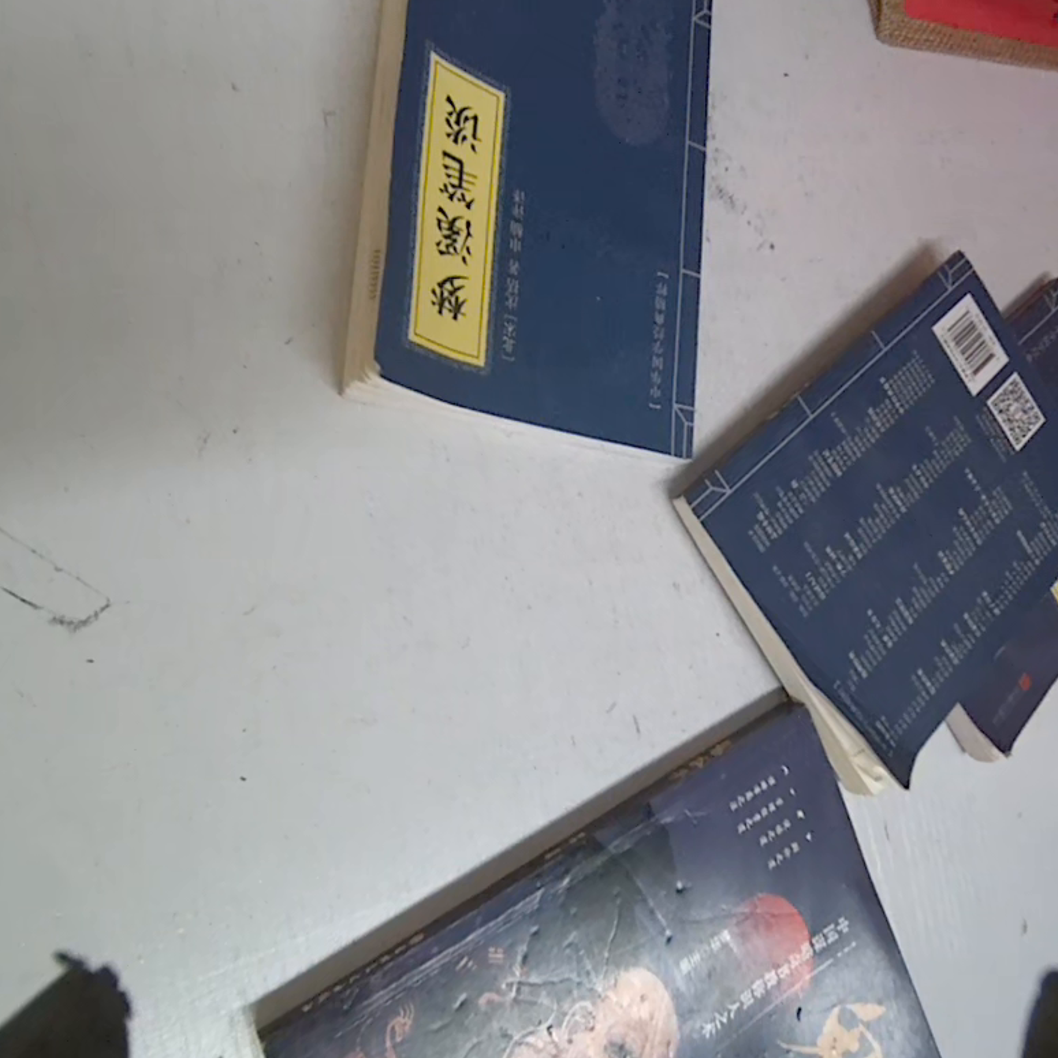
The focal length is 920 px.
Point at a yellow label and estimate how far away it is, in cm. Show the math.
Position in the image: (466, 108)
Endpoints: (449, 357), (465, 72)
Span in the image = √((465 − 449)² + (357 − 72)²) = 285 px
Actual span ≈ 9.2 cm
Distance from the camera = focal length × actual span / span in the image = 920 × 9.2 / 285 = 29.7 cm
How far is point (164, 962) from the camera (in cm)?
25.1
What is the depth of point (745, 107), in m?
0.38
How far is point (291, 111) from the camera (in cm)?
29.6
